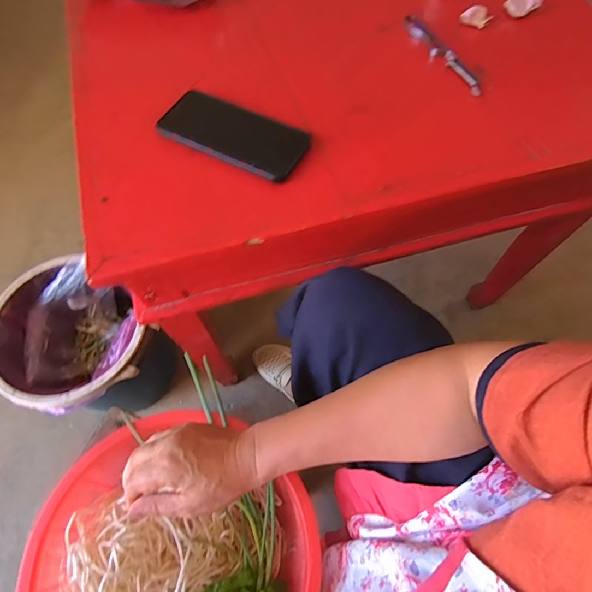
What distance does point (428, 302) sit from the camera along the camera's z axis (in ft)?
3.316

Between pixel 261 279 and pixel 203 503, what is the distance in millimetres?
256

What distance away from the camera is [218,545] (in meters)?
0.440

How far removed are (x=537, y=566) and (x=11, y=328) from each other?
0.780 meters

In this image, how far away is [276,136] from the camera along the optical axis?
0.423 m

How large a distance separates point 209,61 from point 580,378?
1.742ft

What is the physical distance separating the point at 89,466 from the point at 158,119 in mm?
408

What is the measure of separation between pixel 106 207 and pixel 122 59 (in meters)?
0.243

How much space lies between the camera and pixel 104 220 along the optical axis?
390 millimetres

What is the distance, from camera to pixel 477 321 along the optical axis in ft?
3.211

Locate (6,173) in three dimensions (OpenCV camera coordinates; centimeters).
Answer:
(-82.6, -35.0, 110.8)

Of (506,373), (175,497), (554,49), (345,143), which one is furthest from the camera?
(554,49)

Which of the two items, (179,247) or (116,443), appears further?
(116,443)

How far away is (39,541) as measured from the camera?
40.6 cm

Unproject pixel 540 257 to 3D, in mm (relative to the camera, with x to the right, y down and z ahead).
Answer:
(443, -70, 702)

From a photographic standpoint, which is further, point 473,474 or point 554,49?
point 554,49

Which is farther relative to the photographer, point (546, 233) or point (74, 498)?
point (546, 233)

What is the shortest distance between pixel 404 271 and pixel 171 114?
724 mm

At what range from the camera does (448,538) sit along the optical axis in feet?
1.189

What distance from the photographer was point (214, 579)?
437 mm

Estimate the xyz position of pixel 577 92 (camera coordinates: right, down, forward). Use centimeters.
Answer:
(34.3, -24.8, 47.2)

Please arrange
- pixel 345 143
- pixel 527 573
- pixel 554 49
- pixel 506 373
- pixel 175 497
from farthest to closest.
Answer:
pixel 554 49 → pixel 345 143 → pixel 175 497 → pixel 506 373 → pixel 527 573

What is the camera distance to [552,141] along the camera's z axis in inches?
17.42
